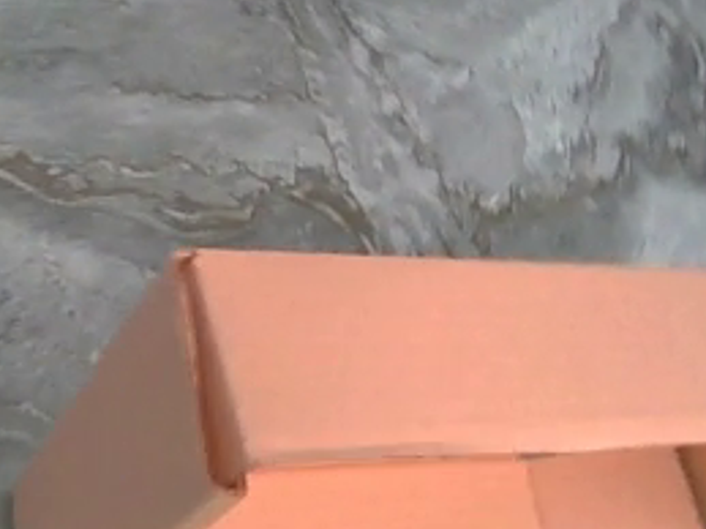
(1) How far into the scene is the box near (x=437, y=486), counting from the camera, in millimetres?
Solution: 306 millimetres
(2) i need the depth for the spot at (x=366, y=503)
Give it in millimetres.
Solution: 291 millimetres
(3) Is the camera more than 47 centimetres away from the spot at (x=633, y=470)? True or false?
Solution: False
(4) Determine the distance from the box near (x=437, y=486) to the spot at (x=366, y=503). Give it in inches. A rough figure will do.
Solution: 1 inch
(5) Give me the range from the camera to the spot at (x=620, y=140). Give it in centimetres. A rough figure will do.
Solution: 45 centimetres
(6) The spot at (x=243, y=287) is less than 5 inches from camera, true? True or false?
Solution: False
